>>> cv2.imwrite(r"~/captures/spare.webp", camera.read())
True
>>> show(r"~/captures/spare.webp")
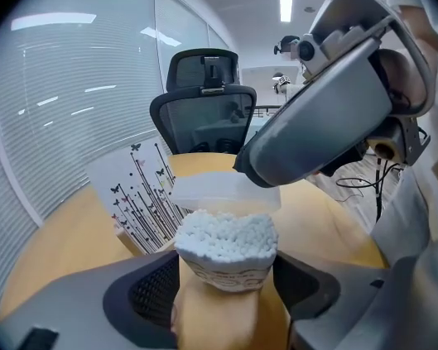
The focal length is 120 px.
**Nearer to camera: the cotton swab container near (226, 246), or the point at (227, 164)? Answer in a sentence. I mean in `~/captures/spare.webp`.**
The cotton swab container near (226, 246) is closest.

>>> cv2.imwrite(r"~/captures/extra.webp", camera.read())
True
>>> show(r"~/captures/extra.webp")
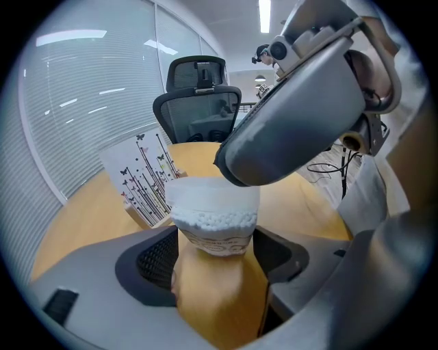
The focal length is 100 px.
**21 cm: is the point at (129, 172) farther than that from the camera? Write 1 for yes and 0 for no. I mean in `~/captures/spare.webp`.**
0

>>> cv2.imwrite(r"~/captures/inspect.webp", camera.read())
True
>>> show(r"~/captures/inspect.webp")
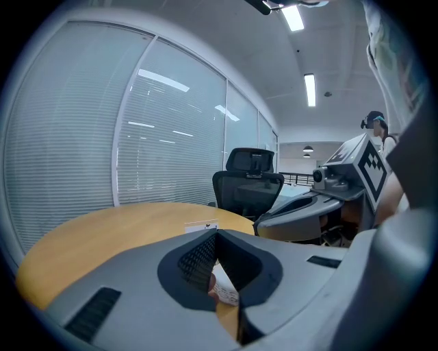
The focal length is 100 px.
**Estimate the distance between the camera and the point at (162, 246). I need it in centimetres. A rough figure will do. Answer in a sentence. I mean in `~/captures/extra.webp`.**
That's 4 cm.

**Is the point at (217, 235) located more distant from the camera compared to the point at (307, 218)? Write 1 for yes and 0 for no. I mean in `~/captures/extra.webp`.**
0

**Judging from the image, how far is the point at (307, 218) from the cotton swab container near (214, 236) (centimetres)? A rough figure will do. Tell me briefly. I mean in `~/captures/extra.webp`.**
About 15 cm, straight-line.

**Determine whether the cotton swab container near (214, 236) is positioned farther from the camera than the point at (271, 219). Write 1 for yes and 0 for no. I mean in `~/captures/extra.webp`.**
0

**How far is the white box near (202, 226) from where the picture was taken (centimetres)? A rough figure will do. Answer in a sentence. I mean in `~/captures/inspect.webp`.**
Its depth is about 25 cm.

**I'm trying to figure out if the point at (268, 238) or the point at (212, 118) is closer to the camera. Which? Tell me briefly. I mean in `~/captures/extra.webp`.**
The point at (268, 238), I think.

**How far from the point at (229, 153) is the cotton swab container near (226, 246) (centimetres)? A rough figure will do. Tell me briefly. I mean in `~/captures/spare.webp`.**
Just about 72 cm.

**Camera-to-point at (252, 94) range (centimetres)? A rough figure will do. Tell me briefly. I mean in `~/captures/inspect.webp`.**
Approximately 187 cm.

